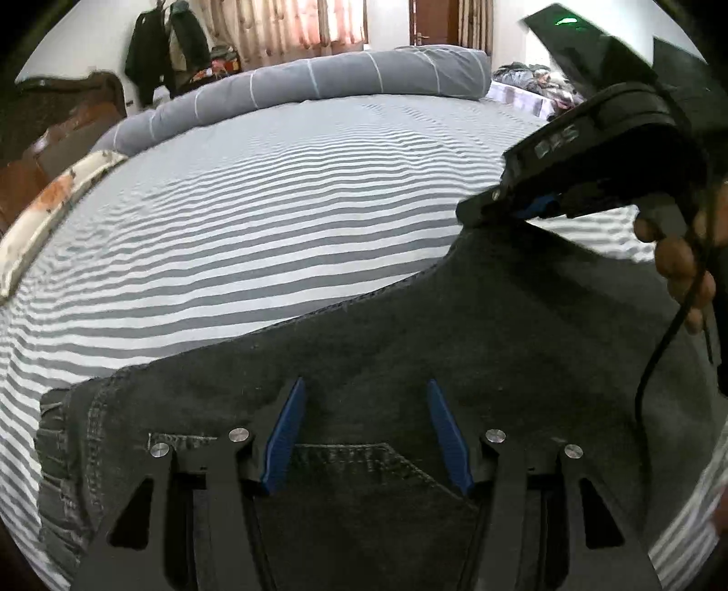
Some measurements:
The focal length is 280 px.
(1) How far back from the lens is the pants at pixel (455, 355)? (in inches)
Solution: 5.0
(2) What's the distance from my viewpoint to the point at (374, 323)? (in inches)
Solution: 5.5
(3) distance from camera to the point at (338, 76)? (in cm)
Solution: 63.6
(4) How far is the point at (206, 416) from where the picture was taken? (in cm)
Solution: 11.2
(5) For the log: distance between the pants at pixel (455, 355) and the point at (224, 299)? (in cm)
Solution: 14.0
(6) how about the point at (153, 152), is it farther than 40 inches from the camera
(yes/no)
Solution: no
